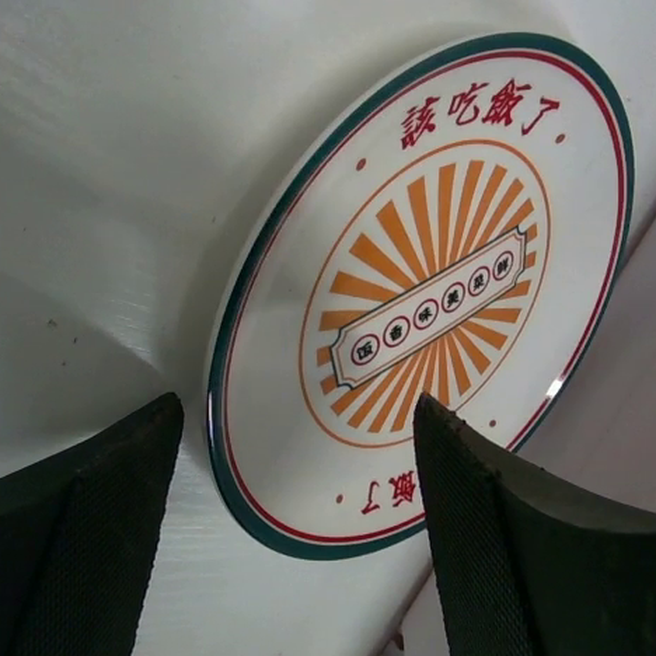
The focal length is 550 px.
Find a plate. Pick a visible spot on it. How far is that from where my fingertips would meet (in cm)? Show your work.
Where the fingertips would meet: pixel (292, 403), depth ≈ 14.9 cm
Plate: pixel (435, 253), depth ≈ 17.0 cm
Forward = object depth - fingertip depth = 17.0 - 14.9 = 2.1 cm
Right of the fingertips ≈ 4.3 cm
Down from the fingertips ≈ -4.4 cm
Distance = √(forward² + right² + down²) = √(2.1² + 4.3² + (-4.4)²) = 6.5 cm
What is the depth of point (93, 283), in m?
0.12
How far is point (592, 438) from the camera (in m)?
0.24
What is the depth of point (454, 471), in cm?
10.3
